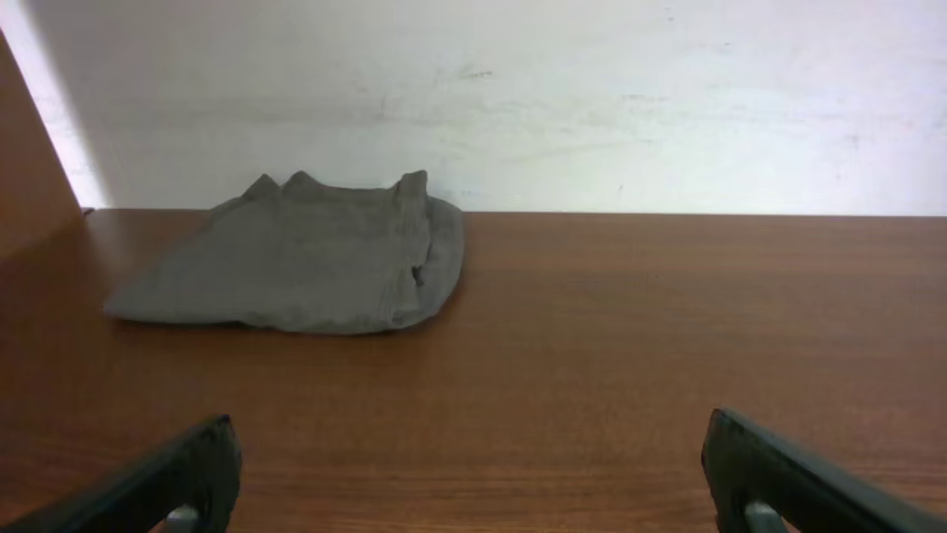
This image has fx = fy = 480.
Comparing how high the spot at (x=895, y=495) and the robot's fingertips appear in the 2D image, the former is lower.
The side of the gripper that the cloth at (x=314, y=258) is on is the left.
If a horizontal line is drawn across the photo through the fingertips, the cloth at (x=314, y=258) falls above it.
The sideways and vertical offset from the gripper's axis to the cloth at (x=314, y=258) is 6.2 in left and 5.0 in down.
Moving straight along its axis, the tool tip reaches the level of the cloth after 14.0 in.
